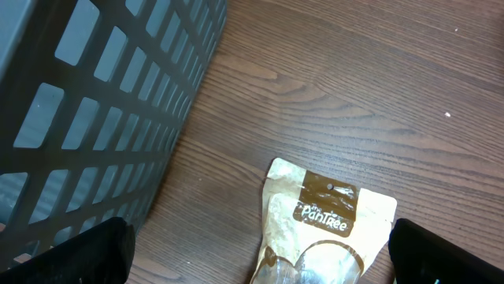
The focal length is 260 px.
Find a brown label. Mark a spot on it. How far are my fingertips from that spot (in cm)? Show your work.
Where the fingertips would meet: pixel (250, 233), depth ≈ 9.5 cm
Brown label: pixel (326, 208), depth ≈ 30.2 cm
Ahead = object depth - fingertip depth = 30.2 - 9.5 = 20.7 cm
Right of the fingertips ≈ 8.8 cm
Down from the fingertips ≈ 4.4 cm
Distance = √(ahead² + right² + down²) = √(20.7² + 8.8² + 4.4²) = 22.9 cm
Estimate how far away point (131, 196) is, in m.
0.234
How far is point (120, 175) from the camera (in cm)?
19.2
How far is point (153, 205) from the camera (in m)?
0.329
